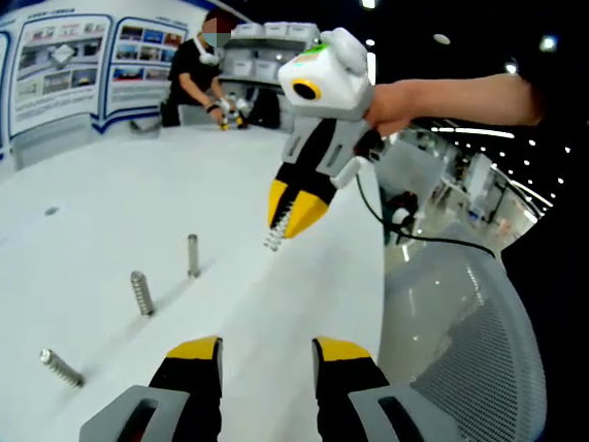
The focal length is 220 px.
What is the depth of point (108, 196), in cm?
36.9
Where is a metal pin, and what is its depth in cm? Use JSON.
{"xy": [139, 283], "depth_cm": 17.1}
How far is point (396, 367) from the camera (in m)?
0.193
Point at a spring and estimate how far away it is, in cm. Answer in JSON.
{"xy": [276, 233], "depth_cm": 21.3}
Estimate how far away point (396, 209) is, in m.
0.897
